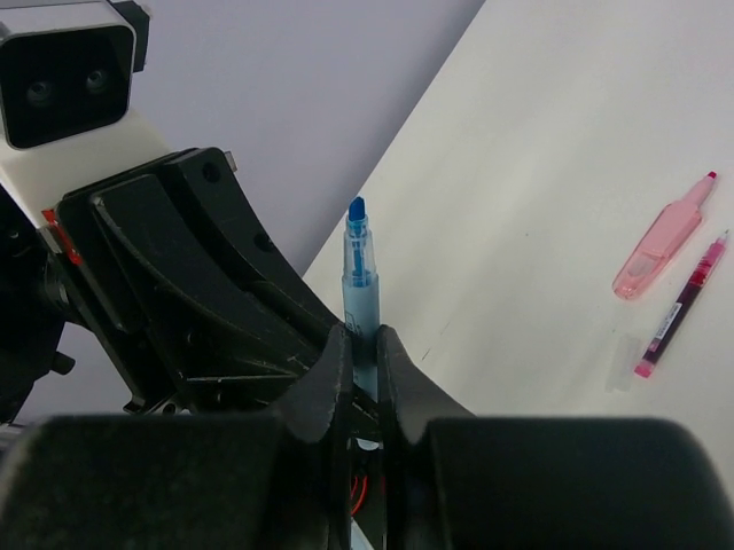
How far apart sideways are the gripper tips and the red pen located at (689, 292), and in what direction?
Right: 0.230 meters.
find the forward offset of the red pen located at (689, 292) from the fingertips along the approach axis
0.116 meters.
